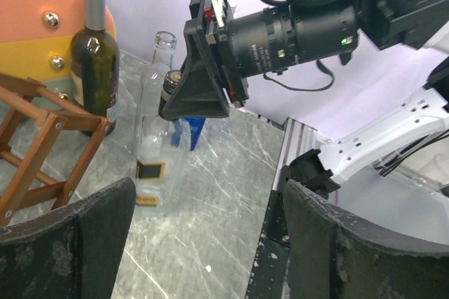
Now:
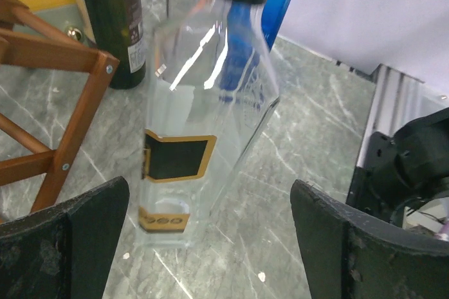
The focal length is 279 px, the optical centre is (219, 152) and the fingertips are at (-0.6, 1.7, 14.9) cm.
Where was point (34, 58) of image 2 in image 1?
[71, 126]
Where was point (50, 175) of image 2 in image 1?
[59, 199]
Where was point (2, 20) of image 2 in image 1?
[28, 95]
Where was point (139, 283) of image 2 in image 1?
[120, 278]
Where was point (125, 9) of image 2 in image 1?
[109, 86]
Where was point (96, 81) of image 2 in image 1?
[98, 136]
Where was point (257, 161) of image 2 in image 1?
[202, 189]
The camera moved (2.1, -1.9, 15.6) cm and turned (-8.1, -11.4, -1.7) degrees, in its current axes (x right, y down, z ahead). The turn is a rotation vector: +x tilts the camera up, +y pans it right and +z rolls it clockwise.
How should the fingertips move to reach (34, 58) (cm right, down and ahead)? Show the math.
Match in image 1: (71, 126)
Lens distortion: small
Corrected for the turn = (71, 126) rotated by (8.1, 11.4, 1.7) degrees = (135, 86)
Parallax in x = 135 − 34 = 101 px
Pixels from centre = 135 − 219 = -84 px
Depth = (focal length × move right − pixels from centre × move ahead) / parallax = (279 × 2.1 − (-84) × 15.6) / 101 = (585.9 − (-1310.4)) / 101 = 1896.3 / 101 = 18.8 cm
Right of the camera ≈ -12.7 cm
Down from the camera ≈ -6.4 cm
From the fingertips = (right, down, depth) − fingertips = (-12.7, -6.4, 18.8) − (-0.6, 1.7, 14.9) = (-12.1, -8.1, 3.9) cm
Between the fingers? no
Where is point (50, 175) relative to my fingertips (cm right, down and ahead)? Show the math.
Match in image 1: (59, 199)
Lens distortion: small
Corrected for the turn = (59, 199) rotated by (8.1, 11.4, 1.7) degrees = (127, 153)
Parallax in x = 127 − 50 = 77 px
Pixels from centre = 127 − 219 = -92 px
Depth = (focal length × move right − pixels from centre × move ahead) / parallax = (279 × 2.1 − (-92) × 15.6) / 77 = (585.9 − (-1435.2)) / 77 = 2021.1 / 77 = 26.2 cm
Right of the camera ≈ -16.1 cm
Down from the camera ≈ 2.3 cm
From the fingertips = (right, down, depth) − fingertips = (-16.1, 2.3, 26.2) − (-0.6, 1.7, 14.9) = (-15.5, 0.6, 11.3) cm
Between the fingers? no
